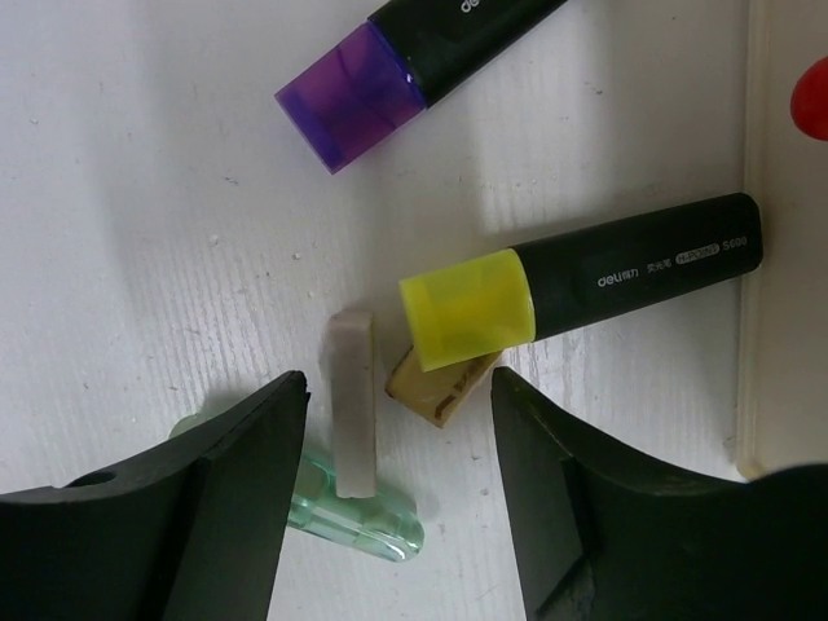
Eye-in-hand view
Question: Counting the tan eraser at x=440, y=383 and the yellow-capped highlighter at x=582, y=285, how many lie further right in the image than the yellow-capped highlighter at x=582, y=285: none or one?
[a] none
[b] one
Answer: a

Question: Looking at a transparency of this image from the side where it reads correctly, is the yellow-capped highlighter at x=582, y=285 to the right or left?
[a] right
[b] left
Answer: a

